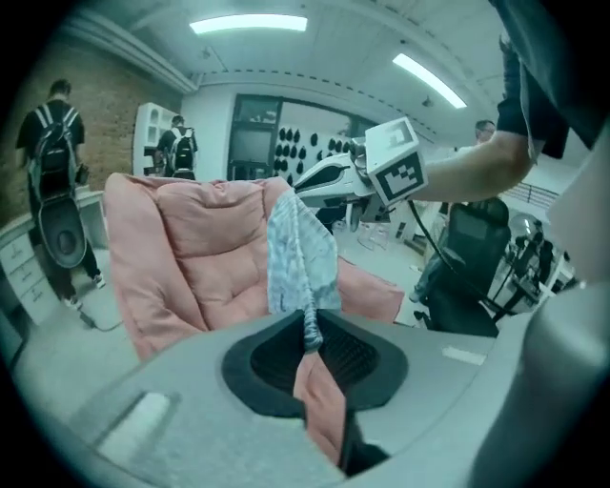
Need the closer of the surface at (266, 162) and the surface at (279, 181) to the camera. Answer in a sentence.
Checking the surface at (266, 162) against the surface at (279, 181), the one with less depth is the surface at (279, 181).

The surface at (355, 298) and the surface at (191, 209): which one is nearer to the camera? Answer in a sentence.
In this photo, of the surface at (355, 298) and the surface at (191, 209), the one closer to the camera is the surface at (191, 209).

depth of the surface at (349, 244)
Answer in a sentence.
In camera coordinates, the surface at (349, 244) has a depth of 233.3 centimeters.

